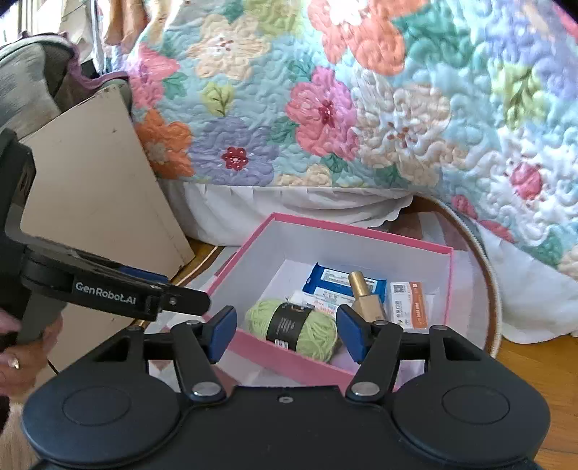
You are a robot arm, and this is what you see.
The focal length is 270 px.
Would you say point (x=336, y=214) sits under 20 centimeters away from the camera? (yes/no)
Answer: No
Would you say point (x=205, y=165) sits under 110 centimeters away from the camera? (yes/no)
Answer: Yes
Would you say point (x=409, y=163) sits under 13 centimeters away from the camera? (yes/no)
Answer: No
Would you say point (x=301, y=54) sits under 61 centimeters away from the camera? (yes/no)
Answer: Yes
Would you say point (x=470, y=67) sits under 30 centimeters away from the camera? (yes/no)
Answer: Yes
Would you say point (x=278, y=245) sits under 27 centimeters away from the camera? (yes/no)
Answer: No
